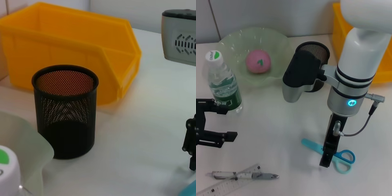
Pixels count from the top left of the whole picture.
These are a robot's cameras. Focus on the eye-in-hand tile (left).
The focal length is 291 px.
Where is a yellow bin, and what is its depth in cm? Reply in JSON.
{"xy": [64, 48], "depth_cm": 45.2}
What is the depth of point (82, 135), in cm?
38.9
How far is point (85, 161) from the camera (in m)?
0.401
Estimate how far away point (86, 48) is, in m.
0.440
